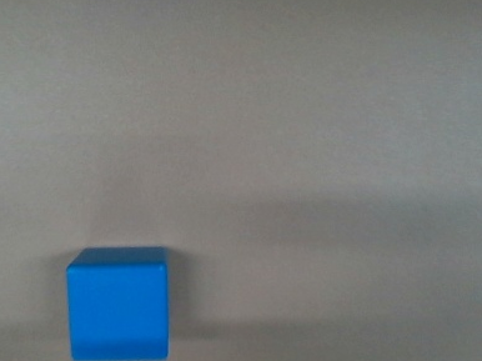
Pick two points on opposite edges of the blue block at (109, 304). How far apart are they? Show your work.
Actual span ≈ 4.9 cm
Endpoints: (68, 304), (169, 304)
Span in the image = 169 - 68 = 101 px
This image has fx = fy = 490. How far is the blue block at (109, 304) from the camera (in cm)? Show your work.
Depth = focal length · actual span / span in the image = 490 · 4.9 / 101 = 23.8 cm
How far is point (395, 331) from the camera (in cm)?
29.6
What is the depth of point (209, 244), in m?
0.28
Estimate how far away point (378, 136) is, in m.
0.28
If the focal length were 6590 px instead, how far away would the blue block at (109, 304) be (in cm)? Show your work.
Depth = focal length · actual span / span in the image = 6590 · 4.9 / 101 = 319.7 cm
